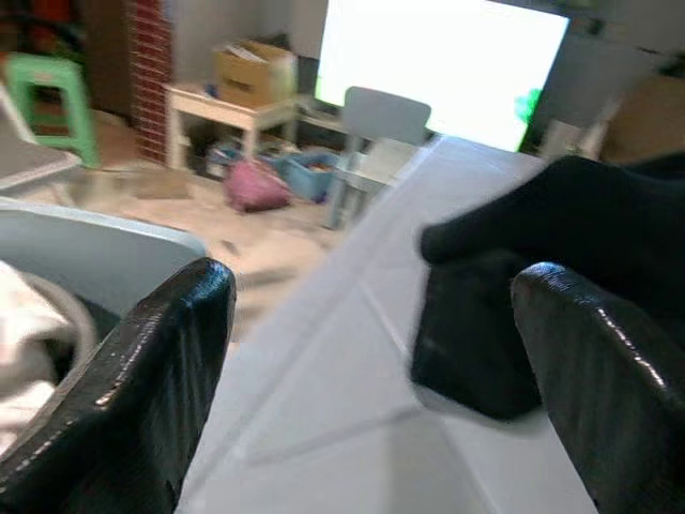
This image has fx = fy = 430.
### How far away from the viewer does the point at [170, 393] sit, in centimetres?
Around 6.5 cm.

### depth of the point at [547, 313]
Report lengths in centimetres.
The point at [547, 313] sits about 8.8 cm away.

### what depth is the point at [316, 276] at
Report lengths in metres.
That's 0.275 m.

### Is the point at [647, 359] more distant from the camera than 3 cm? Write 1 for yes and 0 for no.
1

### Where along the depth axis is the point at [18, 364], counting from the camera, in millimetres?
Around 301 mm.

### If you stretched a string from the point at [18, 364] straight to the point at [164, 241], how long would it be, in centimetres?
Straight line: 17.4 cm.

